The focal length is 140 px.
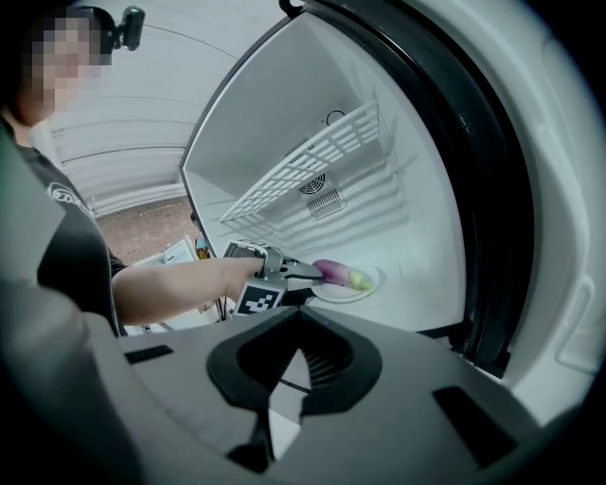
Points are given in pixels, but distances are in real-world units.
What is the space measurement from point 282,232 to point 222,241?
19.1 cm

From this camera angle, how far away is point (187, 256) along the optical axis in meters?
1.450

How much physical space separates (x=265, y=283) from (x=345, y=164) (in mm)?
290

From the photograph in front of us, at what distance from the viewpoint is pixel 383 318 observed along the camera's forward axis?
16.3cm

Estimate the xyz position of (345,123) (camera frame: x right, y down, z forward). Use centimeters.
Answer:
(5.1, -13.5, 13.8)

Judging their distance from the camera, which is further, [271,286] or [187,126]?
[187,126]

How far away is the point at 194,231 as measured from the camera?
238.9cm

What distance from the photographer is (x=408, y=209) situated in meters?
0.245

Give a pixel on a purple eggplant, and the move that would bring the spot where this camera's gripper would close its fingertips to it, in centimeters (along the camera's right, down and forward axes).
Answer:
(331, 271), offset (6.6, 1.3, 16.6)

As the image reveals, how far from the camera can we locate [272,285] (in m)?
0.197

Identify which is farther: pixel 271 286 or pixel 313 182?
pixel 313 182

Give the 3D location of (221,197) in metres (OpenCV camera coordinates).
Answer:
(-0.203, -0.102, 0.327)

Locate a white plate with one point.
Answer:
(341, 296)

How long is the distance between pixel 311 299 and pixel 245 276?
5.62 inches

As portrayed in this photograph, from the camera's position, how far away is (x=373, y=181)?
27.9 cm

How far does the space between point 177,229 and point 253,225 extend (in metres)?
2.754

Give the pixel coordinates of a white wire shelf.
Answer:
(303, 170)

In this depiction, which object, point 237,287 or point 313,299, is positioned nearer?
point 237,287

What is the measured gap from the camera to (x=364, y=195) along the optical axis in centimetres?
29.9

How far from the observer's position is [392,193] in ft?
0.879
